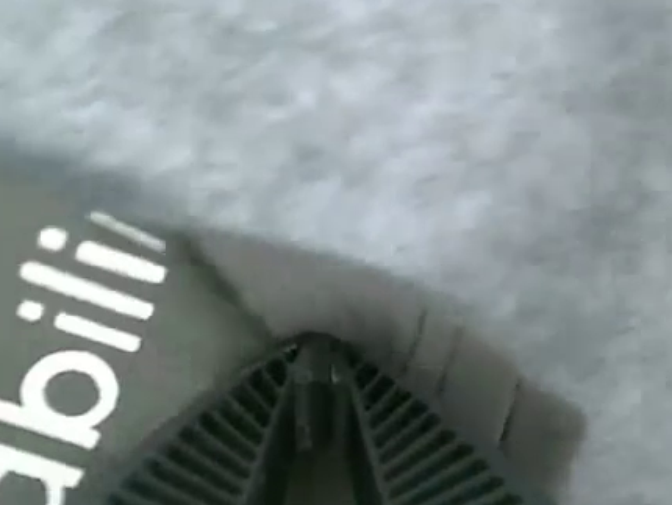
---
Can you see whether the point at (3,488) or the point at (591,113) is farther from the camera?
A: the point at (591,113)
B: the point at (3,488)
A
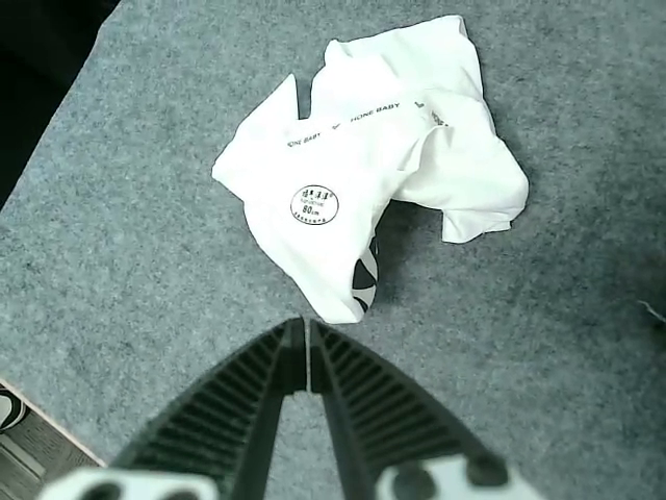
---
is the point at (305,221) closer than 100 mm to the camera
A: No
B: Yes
A
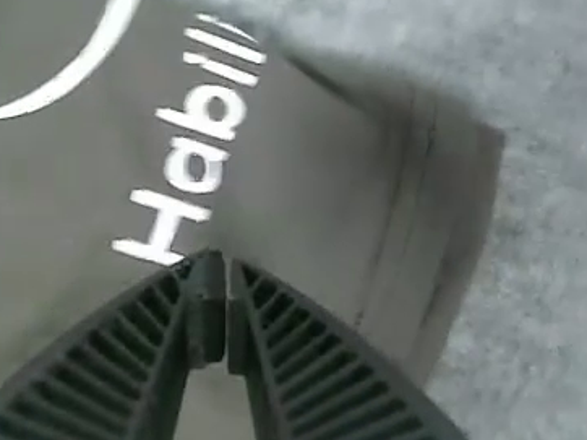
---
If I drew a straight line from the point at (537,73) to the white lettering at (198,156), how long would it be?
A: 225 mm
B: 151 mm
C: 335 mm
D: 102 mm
D
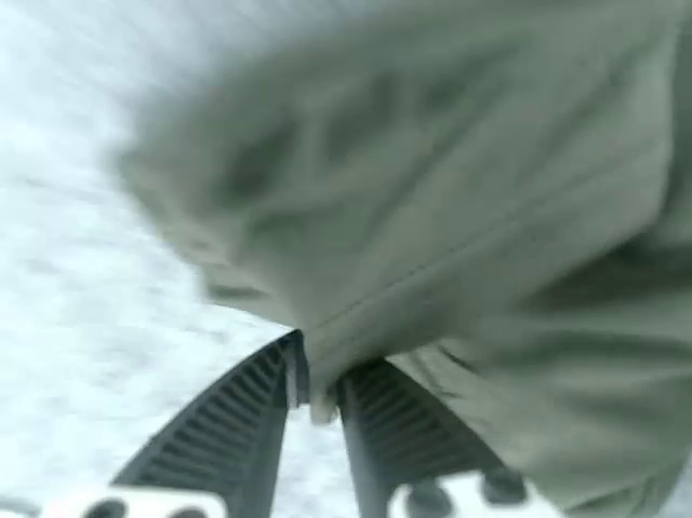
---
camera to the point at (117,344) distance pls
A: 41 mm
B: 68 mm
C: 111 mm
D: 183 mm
D
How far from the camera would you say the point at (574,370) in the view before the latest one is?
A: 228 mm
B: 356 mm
A
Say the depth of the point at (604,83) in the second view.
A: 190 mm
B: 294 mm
B
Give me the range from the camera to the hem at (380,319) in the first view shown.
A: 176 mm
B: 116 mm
B
